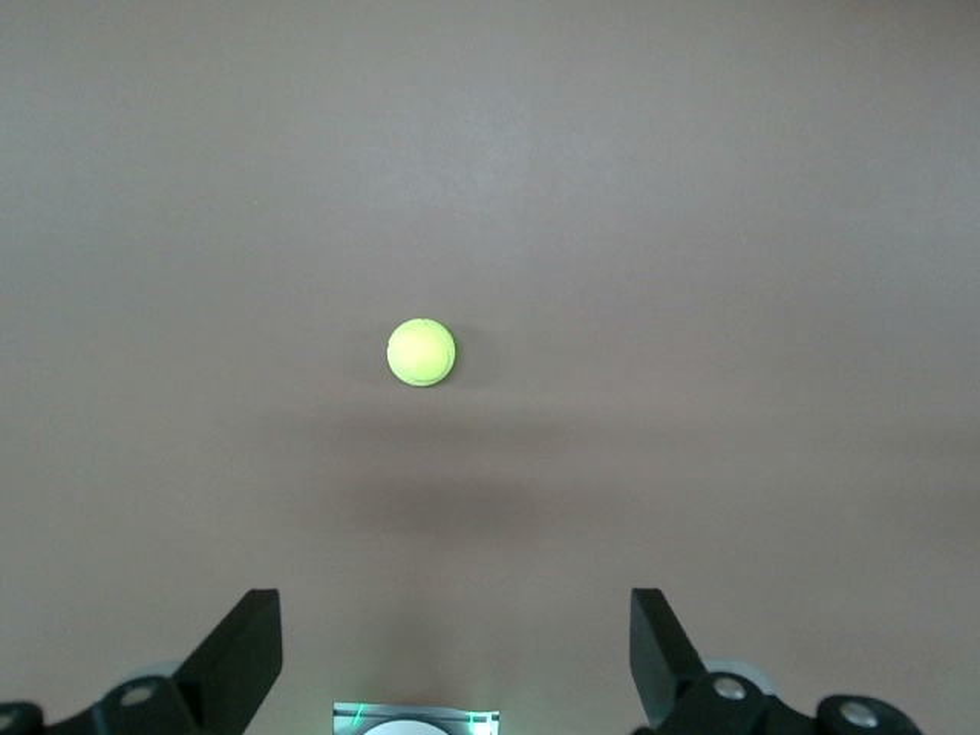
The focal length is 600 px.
Q1. Give the straight-line distance between the tennis ball and the tool tip.
A1. Roughly 414 mm

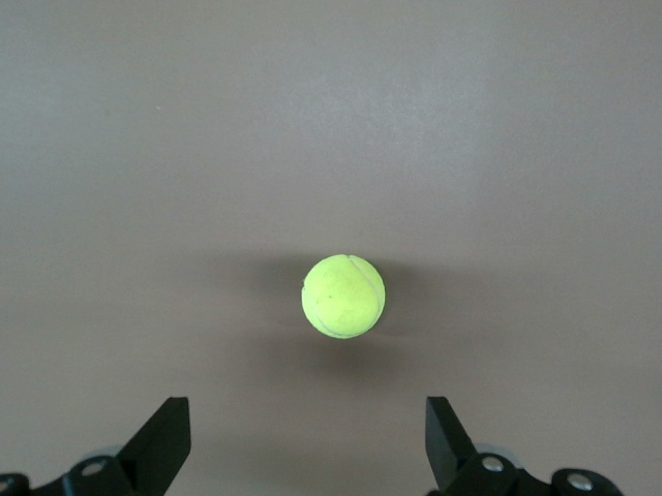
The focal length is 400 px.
Q2. Give the straight-line distance between the tennis ball and the tool tip.
A2. Roughly 138 mm

